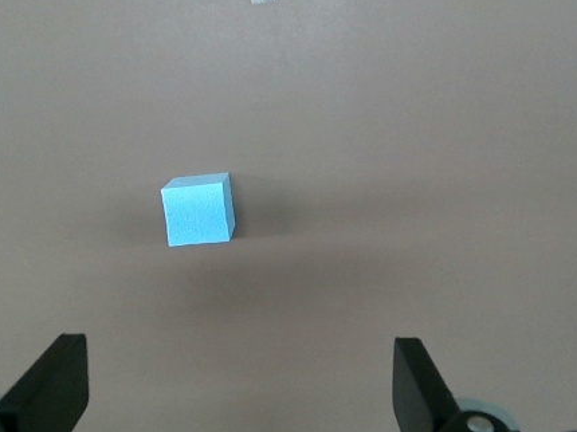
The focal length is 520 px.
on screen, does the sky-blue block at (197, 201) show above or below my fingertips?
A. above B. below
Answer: A
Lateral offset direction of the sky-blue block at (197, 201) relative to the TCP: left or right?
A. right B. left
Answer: B
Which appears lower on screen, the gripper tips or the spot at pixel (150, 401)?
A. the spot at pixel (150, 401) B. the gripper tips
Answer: A
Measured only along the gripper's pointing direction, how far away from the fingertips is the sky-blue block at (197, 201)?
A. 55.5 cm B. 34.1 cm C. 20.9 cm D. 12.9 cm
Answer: B
